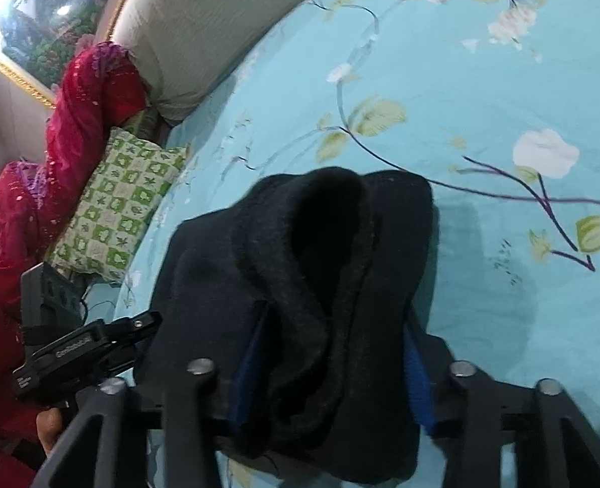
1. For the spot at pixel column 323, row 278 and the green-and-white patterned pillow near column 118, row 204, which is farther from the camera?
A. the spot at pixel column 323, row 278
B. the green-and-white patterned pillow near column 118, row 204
B
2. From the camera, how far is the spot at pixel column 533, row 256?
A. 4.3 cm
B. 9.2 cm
B
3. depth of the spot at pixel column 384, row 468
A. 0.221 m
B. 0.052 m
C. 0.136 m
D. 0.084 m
D
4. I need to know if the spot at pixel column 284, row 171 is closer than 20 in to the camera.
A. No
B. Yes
B
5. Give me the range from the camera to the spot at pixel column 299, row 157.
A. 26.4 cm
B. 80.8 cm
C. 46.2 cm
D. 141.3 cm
A
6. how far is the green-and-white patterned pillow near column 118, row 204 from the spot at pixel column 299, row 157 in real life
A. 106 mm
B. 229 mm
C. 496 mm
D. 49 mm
C
